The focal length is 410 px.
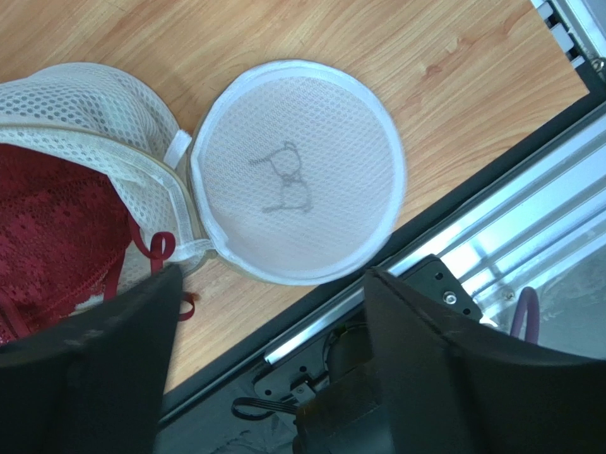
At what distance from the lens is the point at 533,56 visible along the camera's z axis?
12.01 inches

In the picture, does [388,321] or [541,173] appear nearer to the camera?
[388,321]

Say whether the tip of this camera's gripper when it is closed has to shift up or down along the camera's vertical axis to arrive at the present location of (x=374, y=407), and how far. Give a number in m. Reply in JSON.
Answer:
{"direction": "down", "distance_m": 0.082}

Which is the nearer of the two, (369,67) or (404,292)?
(404,292)

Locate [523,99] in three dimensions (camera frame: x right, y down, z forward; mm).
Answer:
(164, -95, 313)

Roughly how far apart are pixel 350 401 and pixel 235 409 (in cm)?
18.8

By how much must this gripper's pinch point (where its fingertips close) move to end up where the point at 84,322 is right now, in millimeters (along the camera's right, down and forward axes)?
(-37, 5, -62)

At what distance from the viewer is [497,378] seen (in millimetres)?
59

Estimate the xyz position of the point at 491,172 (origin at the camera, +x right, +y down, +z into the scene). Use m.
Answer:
(0.150, -0.044, 0.336)

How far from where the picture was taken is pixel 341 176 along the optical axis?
325mm

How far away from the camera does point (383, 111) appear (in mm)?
310

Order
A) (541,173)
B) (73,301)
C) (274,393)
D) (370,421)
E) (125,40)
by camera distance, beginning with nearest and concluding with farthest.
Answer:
1. (370,421)
2. (73,301)
3. (125,40)
4. (541,173)
5. (274,393)

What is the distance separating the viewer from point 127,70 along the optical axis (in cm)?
30.3

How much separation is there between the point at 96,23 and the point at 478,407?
34.5 centimetres

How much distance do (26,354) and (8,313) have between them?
234 millimetres

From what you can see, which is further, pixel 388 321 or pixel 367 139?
pixel 367 139

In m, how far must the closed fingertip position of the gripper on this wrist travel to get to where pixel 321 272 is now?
0.185

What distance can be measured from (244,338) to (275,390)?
0.055 m

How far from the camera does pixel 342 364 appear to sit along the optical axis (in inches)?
11.78

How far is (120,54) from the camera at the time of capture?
11.80 inches

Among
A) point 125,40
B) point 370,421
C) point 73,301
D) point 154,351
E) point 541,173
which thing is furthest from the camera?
point 541,173

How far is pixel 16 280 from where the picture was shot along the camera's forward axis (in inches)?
9.88

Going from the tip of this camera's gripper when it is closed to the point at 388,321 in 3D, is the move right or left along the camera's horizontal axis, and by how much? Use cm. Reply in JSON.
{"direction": "right", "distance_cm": 3.4}

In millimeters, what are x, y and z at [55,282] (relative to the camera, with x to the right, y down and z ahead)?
(-170, 38, 267)

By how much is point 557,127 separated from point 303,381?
11.51 inches

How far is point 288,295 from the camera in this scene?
352mm

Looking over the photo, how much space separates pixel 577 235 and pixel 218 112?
0.300m
